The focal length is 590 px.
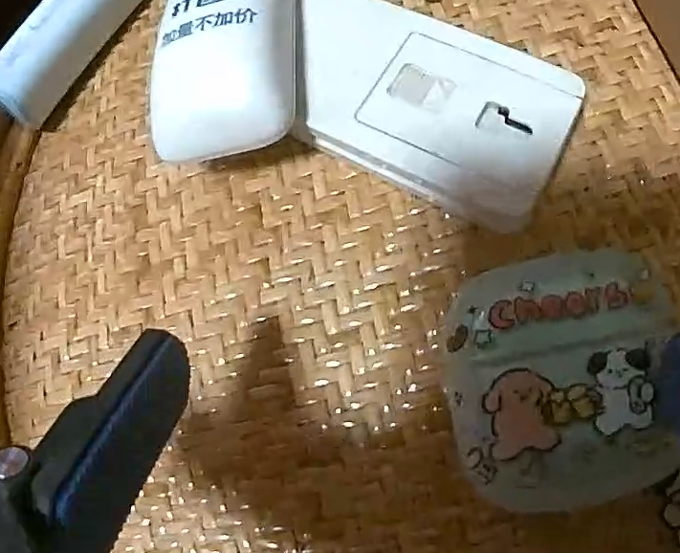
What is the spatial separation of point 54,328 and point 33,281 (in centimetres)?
2.2

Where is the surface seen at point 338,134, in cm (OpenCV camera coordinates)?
(-0.1, -3.9, 15.9)

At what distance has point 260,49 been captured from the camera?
5.82 inches

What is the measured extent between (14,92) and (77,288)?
0.244 feet

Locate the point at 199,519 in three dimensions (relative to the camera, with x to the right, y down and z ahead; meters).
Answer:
(-0.041, 0.069, 0.154)

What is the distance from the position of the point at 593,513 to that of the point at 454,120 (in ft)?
0.37

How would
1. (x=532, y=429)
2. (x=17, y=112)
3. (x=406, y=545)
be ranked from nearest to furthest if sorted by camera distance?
(x=532, y=429) → (x=406, y=545) → (x=17, y=112)

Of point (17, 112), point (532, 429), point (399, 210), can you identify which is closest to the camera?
point (532, 429)

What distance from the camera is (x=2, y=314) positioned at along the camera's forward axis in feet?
0.64

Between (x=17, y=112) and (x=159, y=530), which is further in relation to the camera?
(x=17, y=112)

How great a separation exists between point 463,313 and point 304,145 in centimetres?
7.9

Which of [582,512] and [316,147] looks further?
[316,147]

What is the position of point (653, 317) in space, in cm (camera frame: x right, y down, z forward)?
(6.9, 1.1, 11.8)

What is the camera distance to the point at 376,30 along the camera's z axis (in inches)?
6.59

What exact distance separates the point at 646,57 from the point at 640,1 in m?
0.02

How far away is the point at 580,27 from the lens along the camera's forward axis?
0.568ft

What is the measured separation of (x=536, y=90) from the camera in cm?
15.2

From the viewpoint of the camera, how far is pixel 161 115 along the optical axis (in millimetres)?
152

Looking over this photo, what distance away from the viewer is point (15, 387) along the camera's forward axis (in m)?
0.18

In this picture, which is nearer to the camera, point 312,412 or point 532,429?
point 532,429

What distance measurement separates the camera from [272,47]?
0.490 ft

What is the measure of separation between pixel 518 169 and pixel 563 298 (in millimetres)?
41

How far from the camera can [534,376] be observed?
0.12 meters
